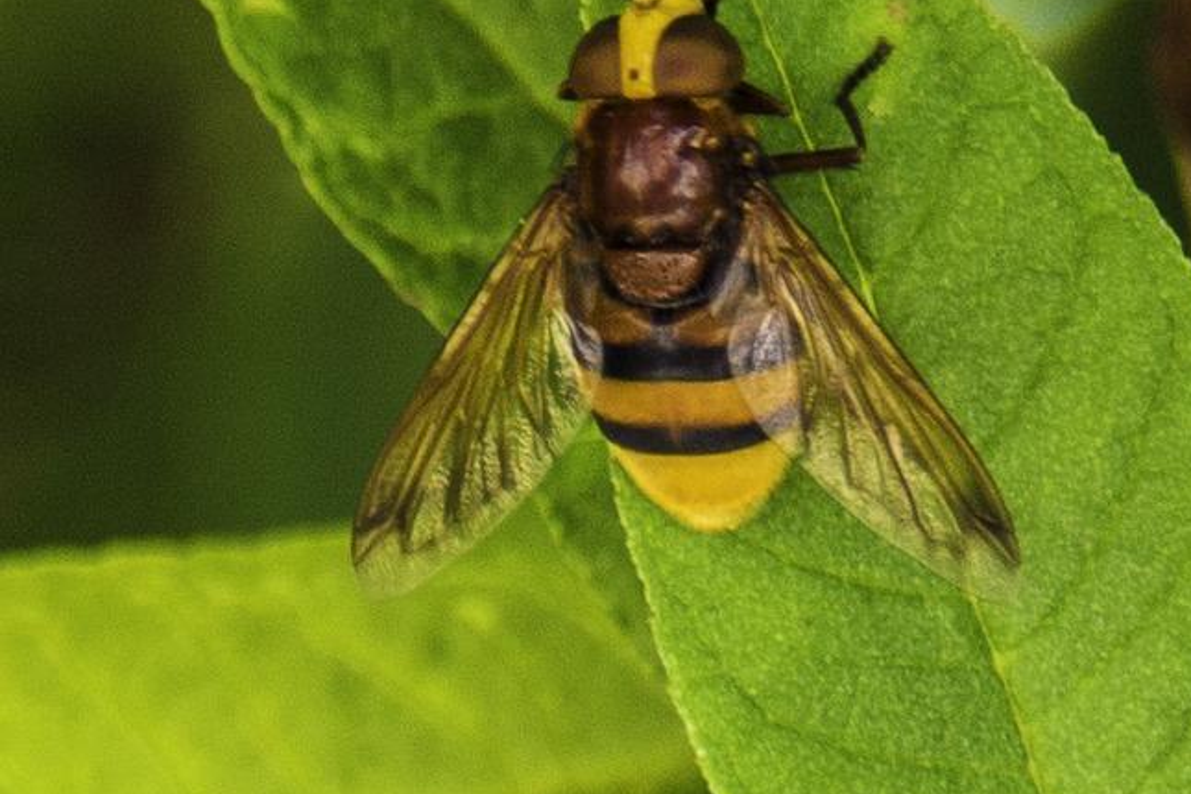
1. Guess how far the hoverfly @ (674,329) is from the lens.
16.0 centimetres.
